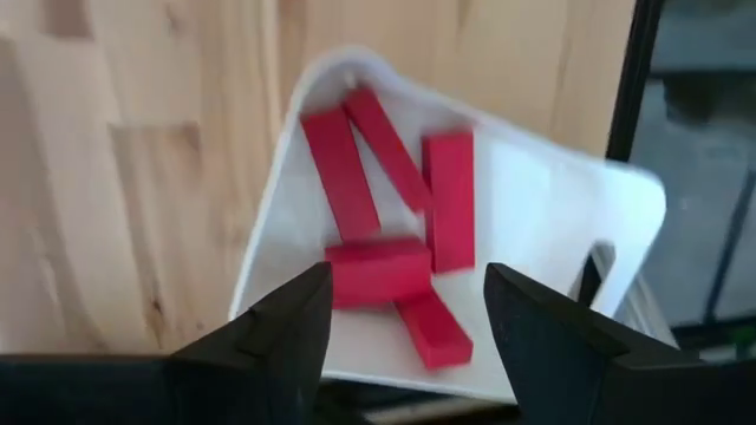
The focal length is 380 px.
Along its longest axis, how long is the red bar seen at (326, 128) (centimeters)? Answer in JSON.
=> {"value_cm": 7.7}
